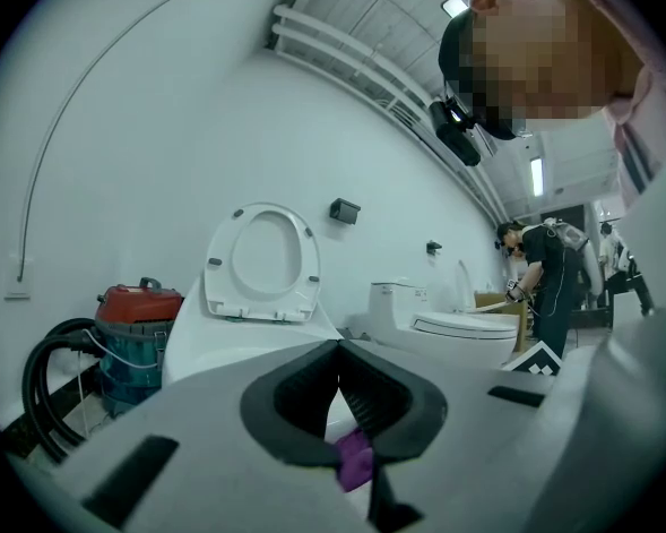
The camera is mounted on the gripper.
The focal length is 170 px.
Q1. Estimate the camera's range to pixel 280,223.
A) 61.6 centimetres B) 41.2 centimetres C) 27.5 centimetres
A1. A) 61.6 centimetres

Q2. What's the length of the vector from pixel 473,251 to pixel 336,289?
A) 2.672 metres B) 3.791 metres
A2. A) 2.672 metres

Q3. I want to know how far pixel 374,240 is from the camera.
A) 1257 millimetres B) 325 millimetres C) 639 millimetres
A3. A) 1257 millimetres

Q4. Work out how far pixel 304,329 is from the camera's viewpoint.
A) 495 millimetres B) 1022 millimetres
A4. A) 495 millimetres

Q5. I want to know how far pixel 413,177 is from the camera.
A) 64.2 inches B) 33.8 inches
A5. A) 64.2 inches

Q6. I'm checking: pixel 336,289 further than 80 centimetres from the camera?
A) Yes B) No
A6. A) Yes

